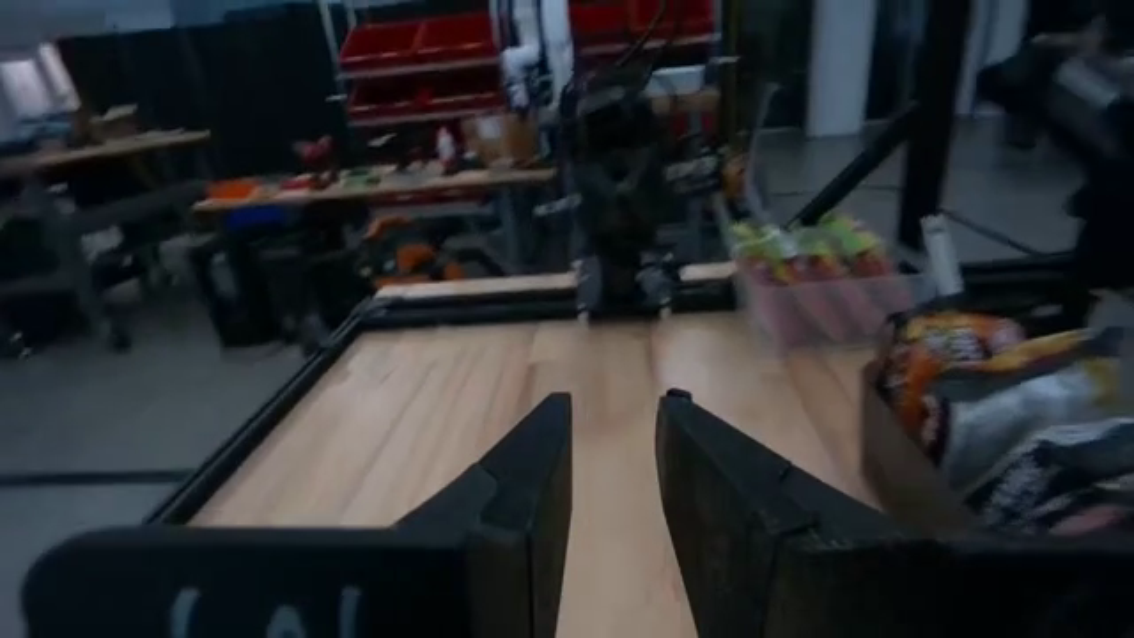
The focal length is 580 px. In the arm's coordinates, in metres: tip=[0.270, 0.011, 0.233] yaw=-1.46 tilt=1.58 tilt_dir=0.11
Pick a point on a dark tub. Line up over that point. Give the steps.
Dark tub: at (904, 465)
Spot straight below the gripper: below the image
Offset right in the image ≈ 0.185 m
Offset up in the image ≈ 0.214 m
Image right, in the arm's axes = (cos(yaw), sin(yaw)) = (cos(-1.46), sin(-1.46)) = (0.111, -0.994)
Image up, in the arm's axes = (-sin(yaw), cos(yaw)) = (0.994, 0.111)
Move = offset right × image right + offset up × image up = 0.185 × (0.111, -0.994) + 0.214 × (0.994, 0.111) = (0.233, -0.160) m
New position = tip + move = (0.270, 0.011) + (0.233, -0.160) = (0.503, -0.149) m
Distance to move = √(0.233² + (-0.160)²) = 0.283 m
Lined up before the move (within 0.02 m)? 0.283 ≥ 0.02, so no
